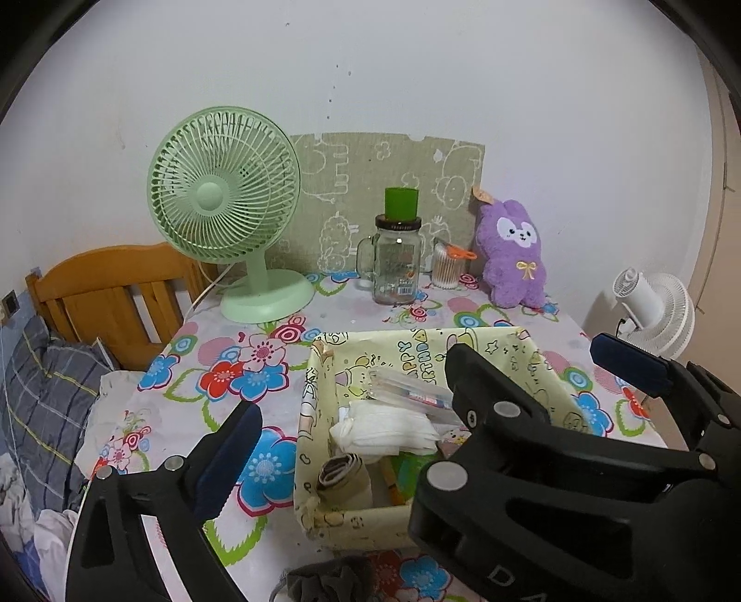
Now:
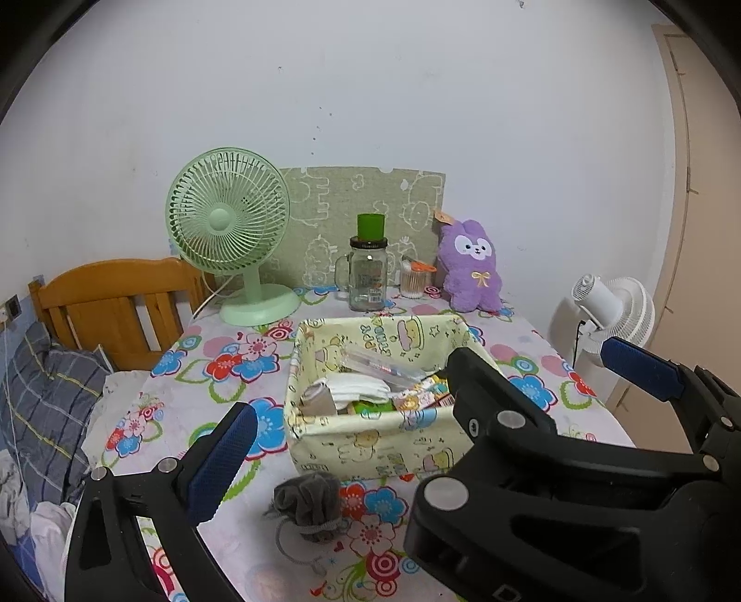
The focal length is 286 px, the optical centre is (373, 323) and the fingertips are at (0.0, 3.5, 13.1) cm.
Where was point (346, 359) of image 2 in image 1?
[379, 389]
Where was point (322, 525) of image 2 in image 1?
out of view
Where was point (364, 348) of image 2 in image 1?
[401, 372]
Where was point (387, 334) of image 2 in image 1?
[432, 352]
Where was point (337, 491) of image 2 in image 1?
[368, 572]
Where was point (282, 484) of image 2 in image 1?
[298, 571]
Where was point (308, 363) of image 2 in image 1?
[326, 396]
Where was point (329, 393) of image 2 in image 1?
[360, 468]
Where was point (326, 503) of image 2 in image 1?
[356, 597]
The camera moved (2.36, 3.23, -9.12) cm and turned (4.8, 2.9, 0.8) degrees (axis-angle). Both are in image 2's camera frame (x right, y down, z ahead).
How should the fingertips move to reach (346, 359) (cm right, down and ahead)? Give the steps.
In image 1: (379, 389)
Lens distortion: small
Corrected for the turn = (379, 389) rotated by (-4.8, -2.9, -0.8) degrees = (366, 415)
Parallax in y = 415 - 359 = 56 px
Pixels from centre = 415 - 323 = 92 px
Depth = (focal length * move down - pixels from centre * move ahead) / parallax = (286 * 3.23 - 92 * (-9.12)) / 56 = (923.78 - (-839.04)) / 56 = 1762.82 / 56 = 31.5 cm
Right of the camera = (x - centre x) * depth / focal length = (346 - 373) * 31.5 / 286 = -3.0 cm
Down from the camera = (y - centre y) * depth / focal length = (359 - 323) * 31.5 / 286 = 4.0 cm
From the fingertips = (right, down, depth) - fingertips = (-3.0, 4.0, 31.5) - (0.0, 3.5, 13.1) = (-3.0, 0.5, 18.4) cm
Between the fingers? no
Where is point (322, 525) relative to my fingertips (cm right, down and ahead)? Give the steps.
In image 1: out of view, so can't triangulate
Depth ≈ 17.8 cm
Right of the camera ≈ -4.0 cm
Down from the camera ≈ 15.6 cm
From the fingertips = (right, down, depth) - fingertips = (-4.0, 15.6, 17.8) - (0.0, 3.5, 13.1) = (-4.0, 12.1, 4.7) cm
Between the fingers? no
